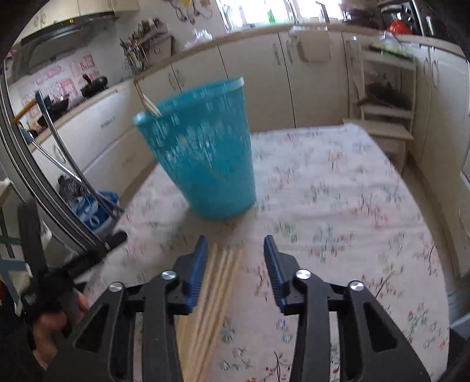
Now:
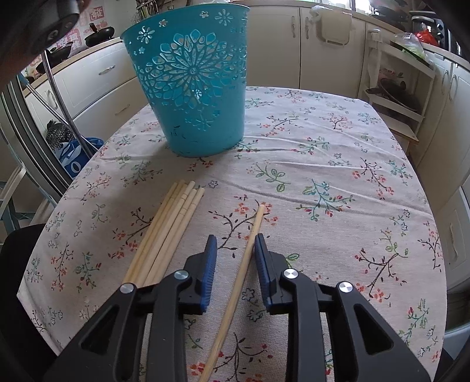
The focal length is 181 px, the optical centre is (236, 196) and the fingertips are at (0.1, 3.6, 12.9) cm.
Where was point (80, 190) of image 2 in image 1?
[119, 256]
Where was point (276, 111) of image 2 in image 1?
[280, 161]
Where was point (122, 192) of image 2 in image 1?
[161, 258]
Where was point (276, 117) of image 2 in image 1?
[281, 168]
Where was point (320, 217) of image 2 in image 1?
[327, 259]
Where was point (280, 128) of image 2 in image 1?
[286, 180]
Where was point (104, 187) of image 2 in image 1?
[142, 253]
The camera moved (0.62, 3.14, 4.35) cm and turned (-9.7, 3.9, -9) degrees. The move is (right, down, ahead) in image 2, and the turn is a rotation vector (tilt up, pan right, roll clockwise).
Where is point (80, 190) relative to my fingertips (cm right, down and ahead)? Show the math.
Match in image 1: (119, 256)
Lens distortion: too large to triangulate
Estimated depth ≈ 19.0 cm
Right of the camera ≈ -22.5 cm
Down from the camera ≈ -0.9 cm
Offset = (right, down, depth) − fingertips = (-22.5, -0.9, 19.0) − (0.1, 3.6, 12.9) = (-22.6, -4.5, 6.1) cm
Is that point where the fingertips would close? no
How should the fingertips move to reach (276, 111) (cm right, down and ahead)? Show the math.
Match in image 1: (280, 161)
Lens distortion: too large to triangulate
Estimated depth ≈ 25.8 cm
Right of the camera ≈ 6.4 cm
Down from the camera ≈ -13.5 cm
Offset = (right, down, depth) − fingertips = (6.4, -13.5, 25.8) − (0.1, 3.6, 12.9) = (6.3, -17.1, 12.9) cm
Is that point where the fingertips would close? no
